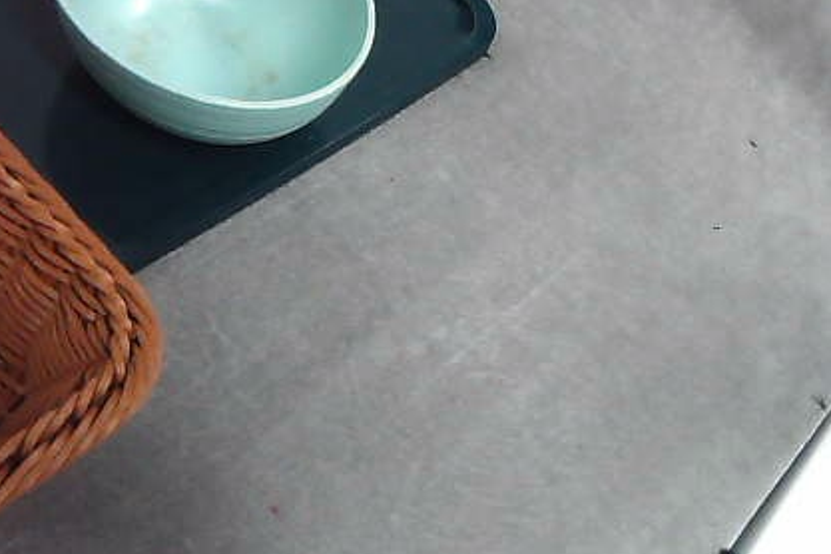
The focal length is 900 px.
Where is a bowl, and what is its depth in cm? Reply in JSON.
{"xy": [208, 4], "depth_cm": 40.0}
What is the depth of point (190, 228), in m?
0.360
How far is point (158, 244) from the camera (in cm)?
35.2
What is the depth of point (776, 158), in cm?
53.2
